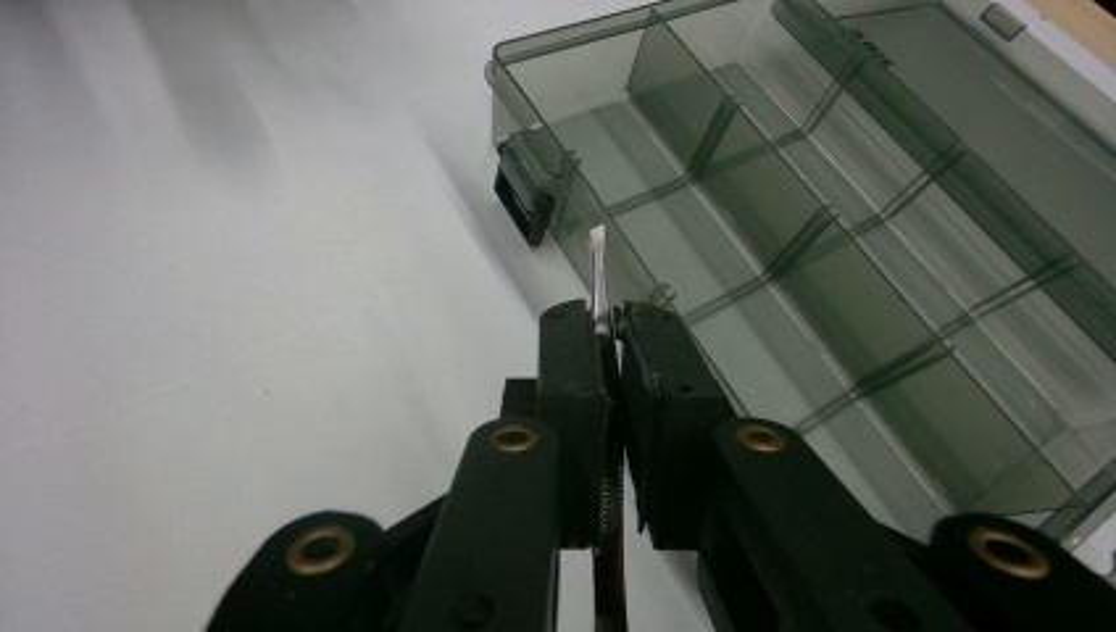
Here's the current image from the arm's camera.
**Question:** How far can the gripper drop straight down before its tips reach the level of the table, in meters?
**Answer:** 0.066 meters.

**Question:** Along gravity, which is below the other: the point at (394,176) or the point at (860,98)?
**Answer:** The point at (394,176).

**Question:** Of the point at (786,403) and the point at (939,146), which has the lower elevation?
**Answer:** The point at (786,403).

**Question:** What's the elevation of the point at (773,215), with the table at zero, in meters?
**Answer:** 0.023 meters.

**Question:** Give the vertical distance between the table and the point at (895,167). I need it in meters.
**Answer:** 0.019 meters.

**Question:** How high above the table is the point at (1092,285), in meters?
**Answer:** 0.038 meters.

